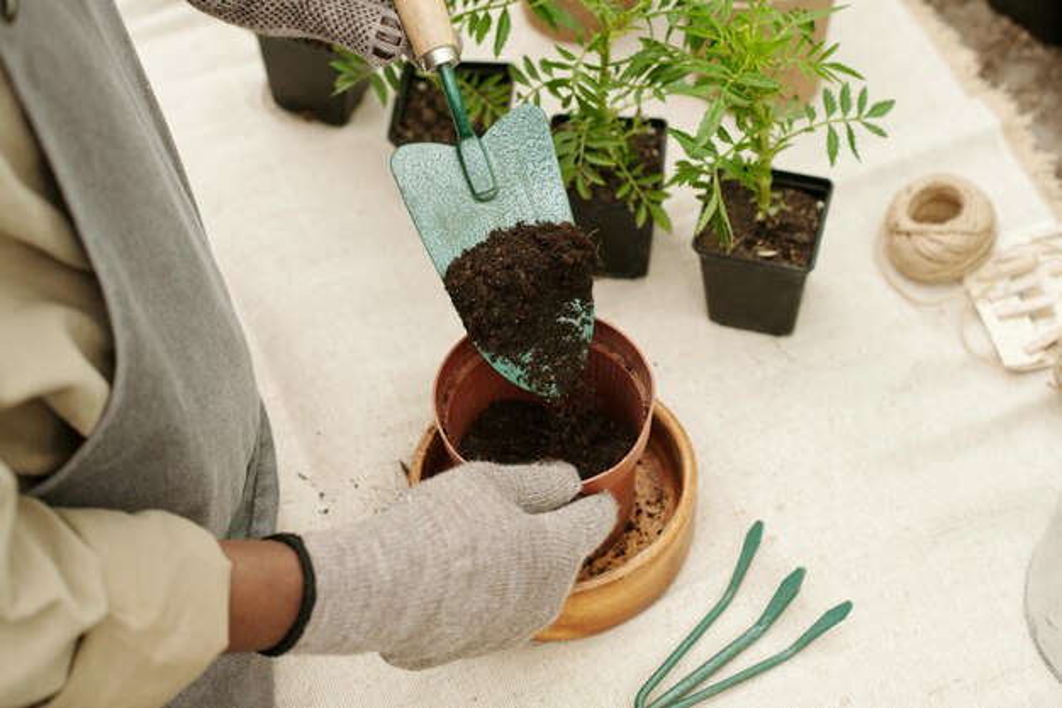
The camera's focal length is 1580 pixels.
Tell me the distance from the camera to the wooden tray. Measure in m.
Answer:
0.901 metres
i need the depth for the black plastic nursery pot at (x=759, y=277)
Measure in m.
Answer:
0.955 metres
The terracotta plastic pot at (x=601, y=372) and the wooden tray at (x=640, y=540): distance? Measure in m.
Answer:
0.099 metres
